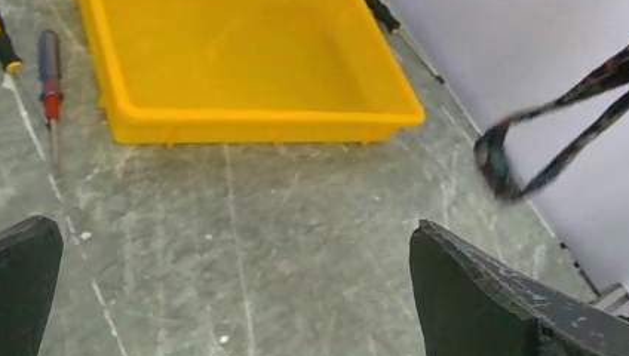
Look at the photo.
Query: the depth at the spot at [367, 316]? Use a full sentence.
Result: The camera sees the spot at [367, 316] at a depth of 62.6 cm.
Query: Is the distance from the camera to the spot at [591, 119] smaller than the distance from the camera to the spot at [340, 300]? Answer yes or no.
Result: No
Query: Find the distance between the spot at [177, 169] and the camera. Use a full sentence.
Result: The distance from the camera to the spot at [177, 169] comes out to 59.8 cm.
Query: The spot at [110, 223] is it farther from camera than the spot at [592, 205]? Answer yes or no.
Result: No
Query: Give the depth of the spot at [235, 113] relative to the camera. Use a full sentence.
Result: Relative to the camera, the spot at [235, 113] sits at a depth of 59.2 cm.
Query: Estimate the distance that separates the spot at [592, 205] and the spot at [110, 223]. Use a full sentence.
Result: A straight line from the spot at [592, 205] to the spot at [110, 223] would be 64.5 cm long.
